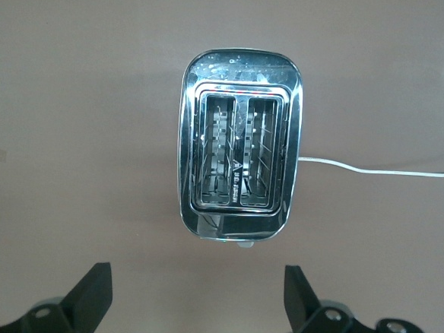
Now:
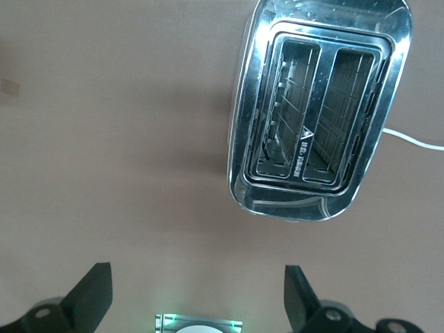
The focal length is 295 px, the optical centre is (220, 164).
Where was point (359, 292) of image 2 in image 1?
hidden
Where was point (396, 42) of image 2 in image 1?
[291, 89]
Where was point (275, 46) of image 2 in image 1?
[201, 101]
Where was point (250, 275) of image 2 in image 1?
[227, 312]
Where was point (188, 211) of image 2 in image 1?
[162, 253]
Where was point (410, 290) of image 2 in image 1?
[382, 311]
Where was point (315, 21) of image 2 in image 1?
[228, 80]
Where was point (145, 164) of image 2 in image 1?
[119, 212]
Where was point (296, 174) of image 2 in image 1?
[234, 200]
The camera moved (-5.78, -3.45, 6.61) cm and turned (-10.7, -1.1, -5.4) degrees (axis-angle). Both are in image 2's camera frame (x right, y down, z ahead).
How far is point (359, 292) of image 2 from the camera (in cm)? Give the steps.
Match in image 1: hidden, so can't triangulate
Depth ≈ 61.5 cm
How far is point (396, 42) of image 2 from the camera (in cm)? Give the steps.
Match in image 1: (291, 89)
Lens distortion: small
Without the rotation = (291, 89) rotated by (10.7, 1.1, 5.4) degrees = (312, 34)
Disparity in x = 312 - 396 = -84 px
Pixels from centre = 312 - 220 = 92 px
Depth = (focal length × move right - pixels from centre × move ahead) / disparity = (295 × (-5.78) - 92 × 6.61) / (-84) = (-1705.1 - 608.12) / (-84) = -2313.22 / (-84) = 27.5 cm
